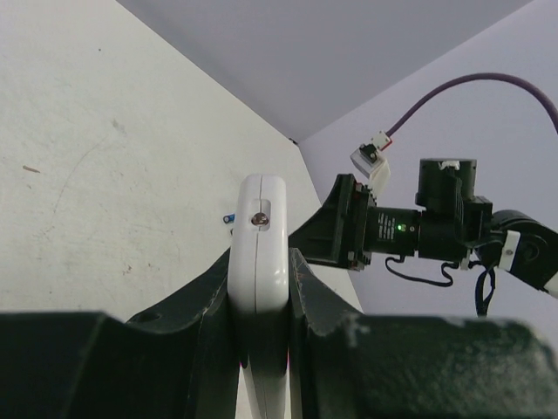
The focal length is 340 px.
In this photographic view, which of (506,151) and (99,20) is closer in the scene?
(99,20)

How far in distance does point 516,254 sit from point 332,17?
0.563 metres

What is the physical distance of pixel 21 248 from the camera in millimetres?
240

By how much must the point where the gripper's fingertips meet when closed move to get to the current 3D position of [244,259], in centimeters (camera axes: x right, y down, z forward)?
(-0.4, -0.5, -5.6)

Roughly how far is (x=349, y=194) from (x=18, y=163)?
1.002 ft

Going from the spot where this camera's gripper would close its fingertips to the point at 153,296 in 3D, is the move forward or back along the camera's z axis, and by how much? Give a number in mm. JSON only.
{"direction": "forward", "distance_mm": 169}

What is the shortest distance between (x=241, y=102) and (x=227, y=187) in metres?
0.308

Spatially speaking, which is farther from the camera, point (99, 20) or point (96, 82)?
point (99, 20)

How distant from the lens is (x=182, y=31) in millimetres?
617

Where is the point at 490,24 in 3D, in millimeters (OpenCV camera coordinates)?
(515, -455, 819)

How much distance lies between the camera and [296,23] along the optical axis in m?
0.666

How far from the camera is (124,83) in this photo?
0.429 m

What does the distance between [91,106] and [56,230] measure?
0.527 ft

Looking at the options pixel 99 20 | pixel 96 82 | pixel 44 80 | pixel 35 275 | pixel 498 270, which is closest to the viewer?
pixel 35 275

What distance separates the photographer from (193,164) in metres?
0.481

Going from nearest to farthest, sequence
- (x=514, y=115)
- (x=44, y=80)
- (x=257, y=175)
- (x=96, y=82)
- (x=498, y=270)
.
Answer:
(x=257, y=175)
(x=44, y=80)
(x=96, y=82)
(x=498, y=270)
(x=514, y=115)

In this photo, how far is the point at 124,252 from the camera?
31.3cm

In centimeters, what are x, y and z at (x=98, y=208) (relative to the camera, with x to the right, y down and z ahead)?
(-16.4, -0.5, 31.1)

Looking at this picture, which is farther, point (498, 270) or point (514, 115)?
point (514, 115)

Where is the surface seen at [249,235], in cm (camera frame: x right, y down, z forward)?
(-0.8, 0.6, 9.9)

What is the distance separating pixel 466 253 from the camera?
356mm

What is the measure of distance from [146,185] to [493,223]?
37.5 centimetres

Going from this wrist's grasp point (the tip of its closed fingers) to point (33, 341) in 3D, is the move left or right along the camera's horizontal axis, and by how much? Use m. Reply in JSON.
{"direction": "left", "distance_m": 0.018}

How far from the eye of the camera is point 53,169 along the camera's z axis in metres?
0.290

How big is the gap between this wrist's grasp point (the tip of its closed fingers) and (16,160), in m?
0.239

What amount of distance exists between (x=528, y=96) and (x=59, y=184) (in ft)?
2.970

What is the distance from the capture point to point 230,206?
51.4cm
